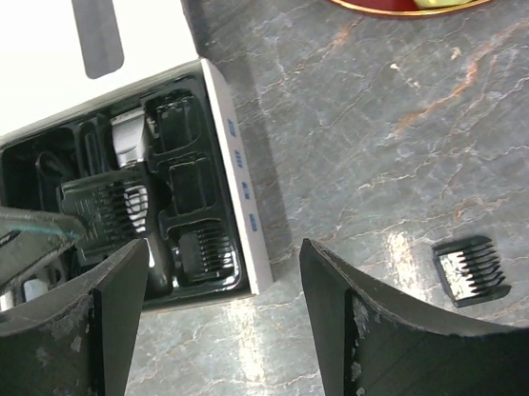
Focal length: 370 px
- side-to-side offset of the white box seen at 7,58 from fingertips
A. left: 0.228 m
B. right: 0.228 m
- A
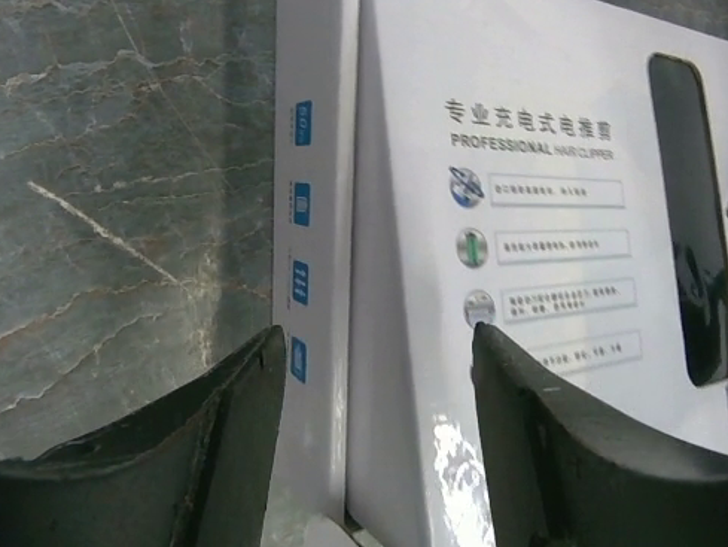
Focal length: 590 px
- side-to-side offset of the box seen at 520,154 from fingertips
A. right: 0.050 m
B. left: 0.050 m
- A
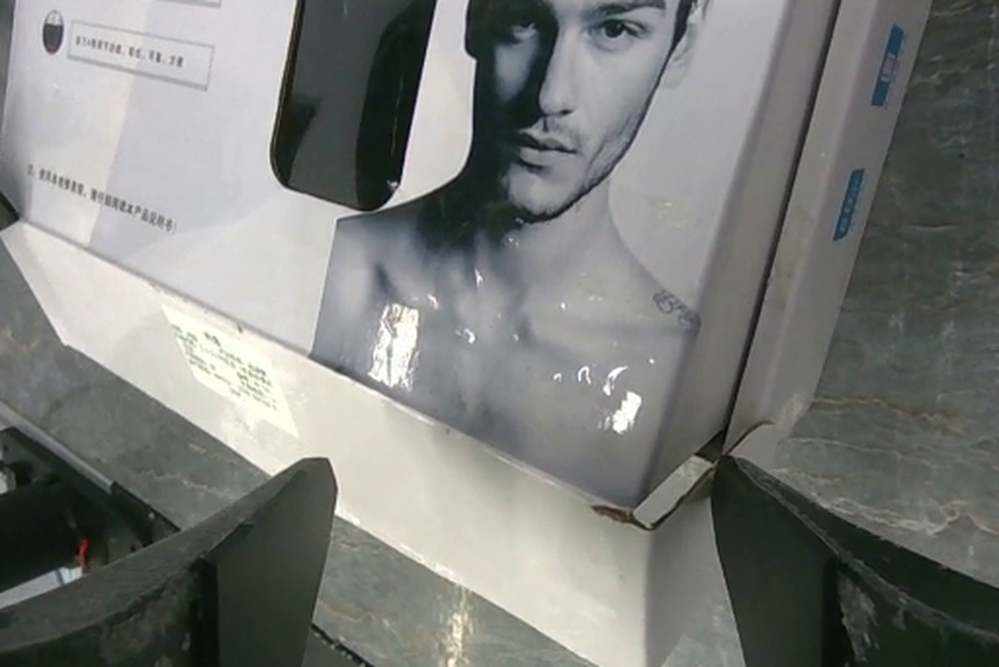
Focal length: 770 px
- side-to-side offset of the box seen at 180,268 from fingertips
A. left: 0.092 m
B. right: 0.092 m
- A
